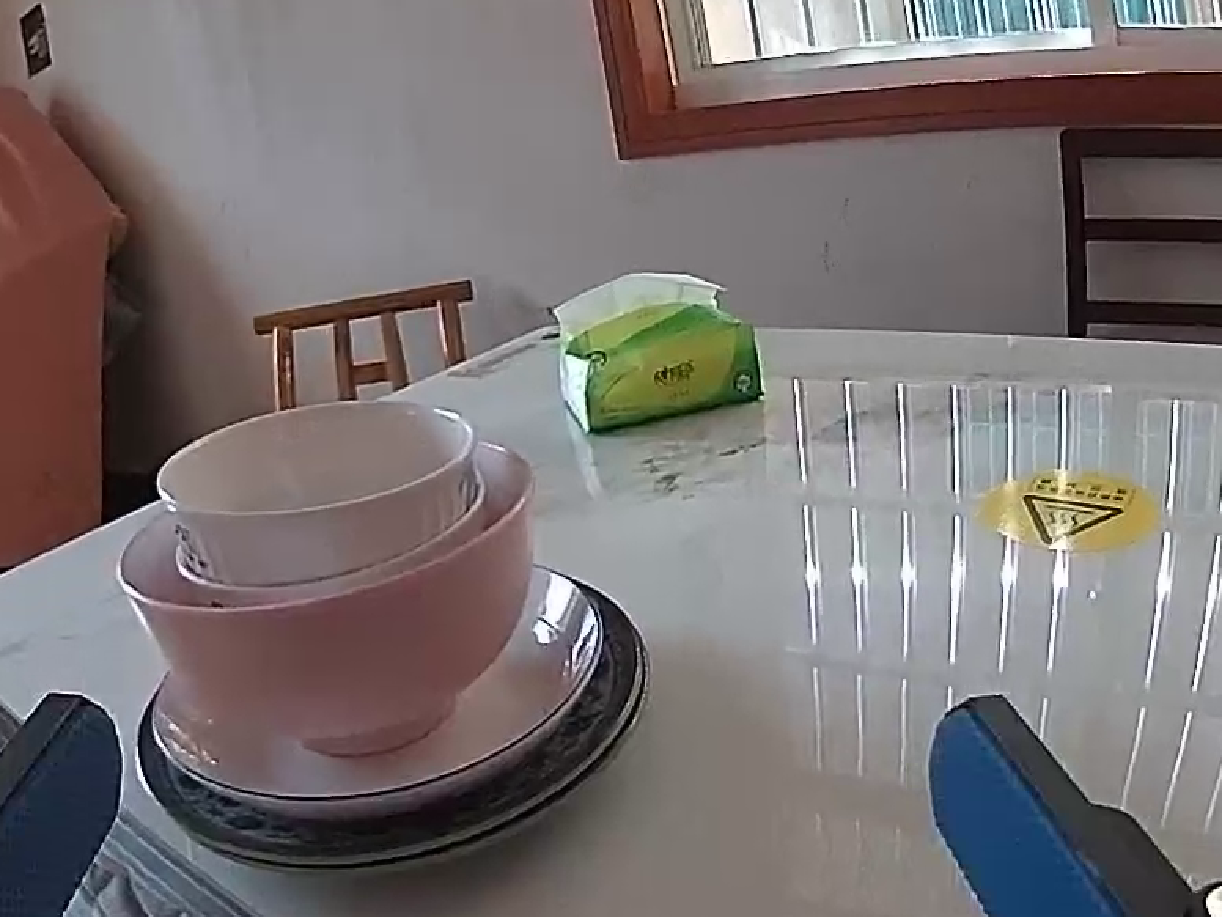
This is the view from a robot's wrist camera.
Is the green tissue pack found to the left or right of the plain white bowl at (x=323, y=521) in this wrist-cam image?
right
Getting the yellow warning sticker to the green tissue pack means moving it which way on screen, right or left?
left
In this photo, which way must the green tissue pack travel vertically to reach the plain white bowl at (x=323, y=521): up or down?
down
which way does the green tissue pack move in the image to get to the yellow warning sticker, up or down?
down
